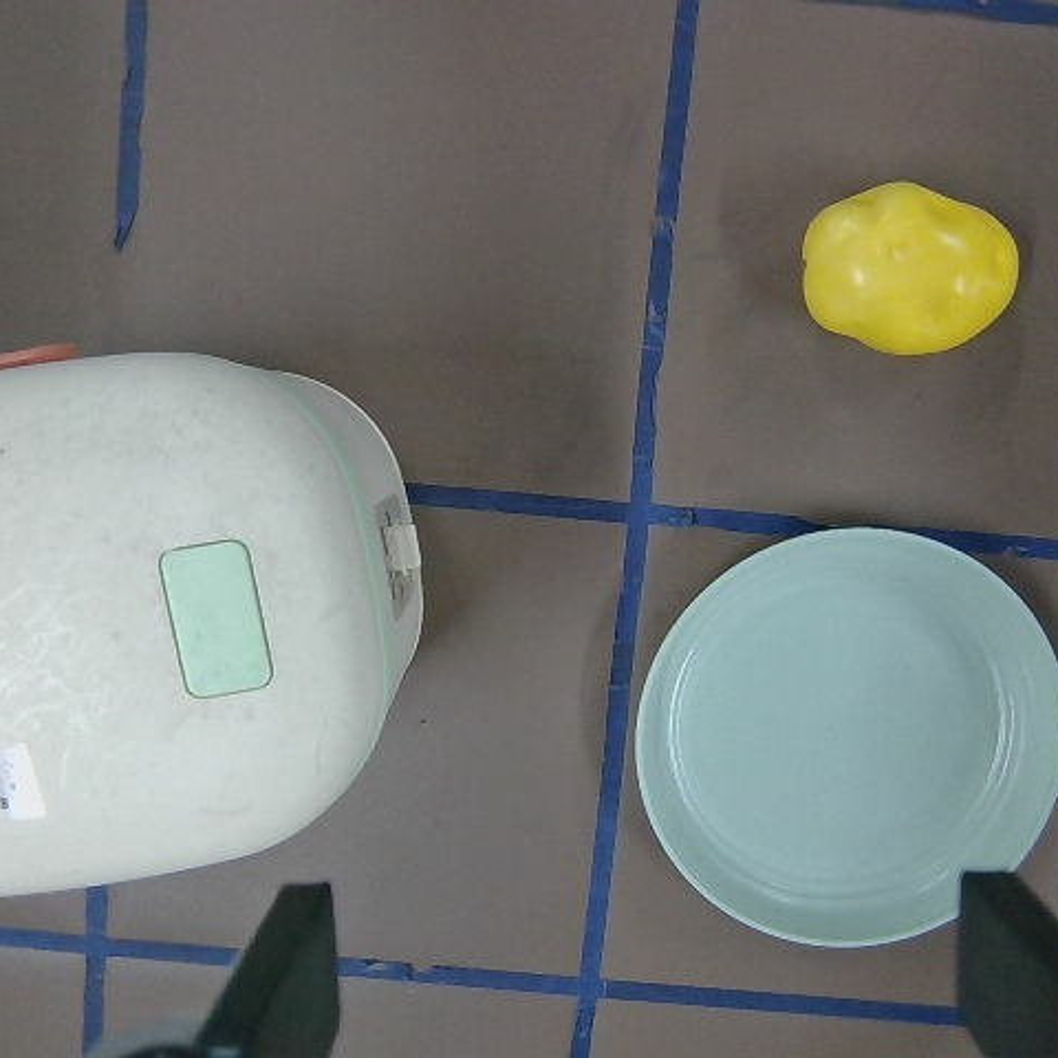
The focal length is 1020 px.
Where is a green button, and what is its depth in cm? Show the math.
Position in the image: (210, 583)
Endpoints: (201, 546), (232, 692)
Size in the image = √((232 - 201)² + (692 - 546)²) = 149 px
True size ≈ 4.4 cm
Depth = focal length × true size / size in the image = 1020 × 4.4 / 149 = 30.1 cm
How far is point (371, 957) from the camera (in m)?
0.508
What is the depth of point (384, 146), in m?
0.461
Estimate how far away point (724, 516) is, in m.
0.482
